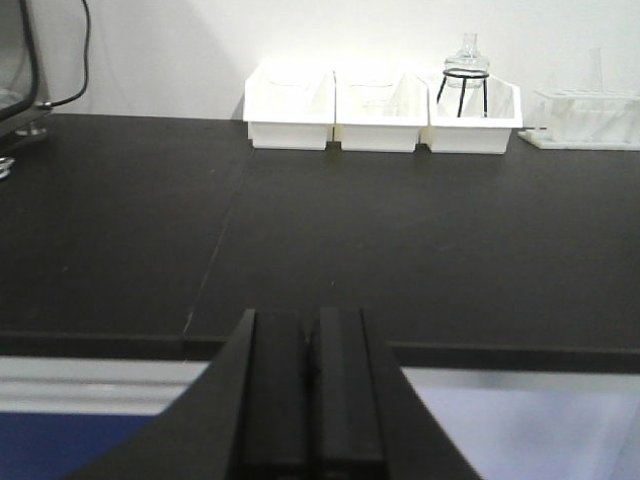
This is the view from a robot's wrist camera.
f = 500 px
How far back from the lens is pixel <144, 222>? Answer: 58.6 cm
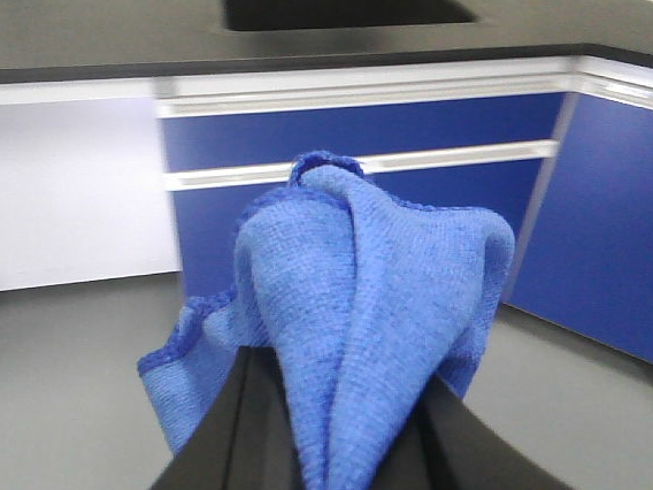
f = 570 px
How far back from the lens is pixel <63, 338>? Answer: 144.2 cm
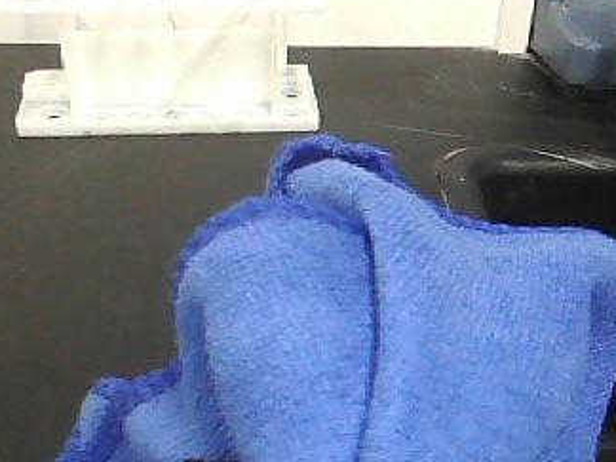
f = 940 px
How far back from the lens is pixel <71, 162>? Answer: 65.7 cm
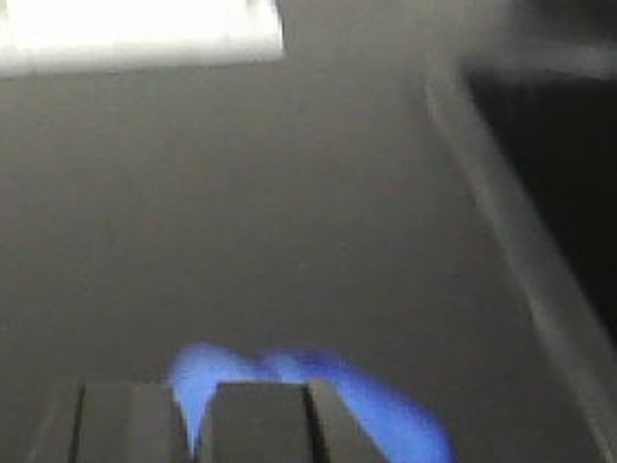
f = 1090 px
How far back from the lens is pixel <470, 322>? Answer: 45.3 cm
